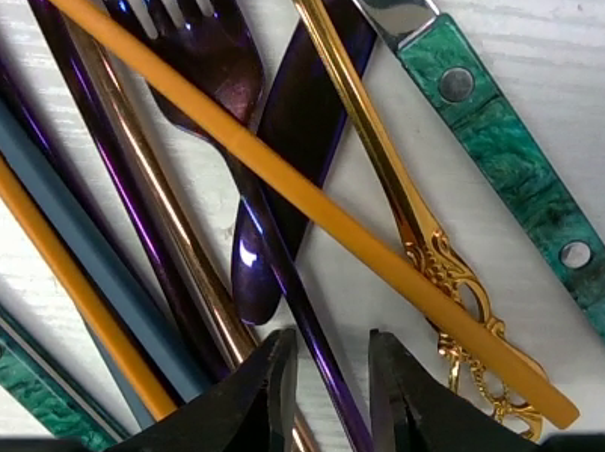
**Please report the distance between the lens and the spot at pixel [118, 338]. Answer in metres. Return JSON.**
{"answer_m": 0.144}

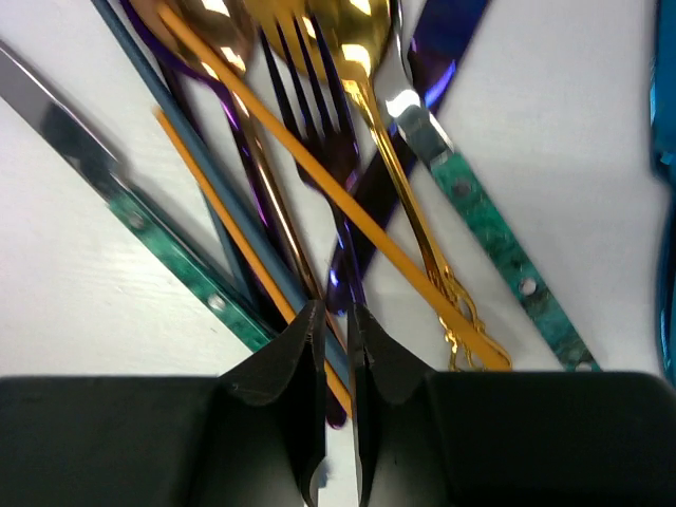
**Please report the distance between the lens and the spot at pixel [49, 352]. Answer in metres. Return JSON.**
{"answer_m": 0.203}

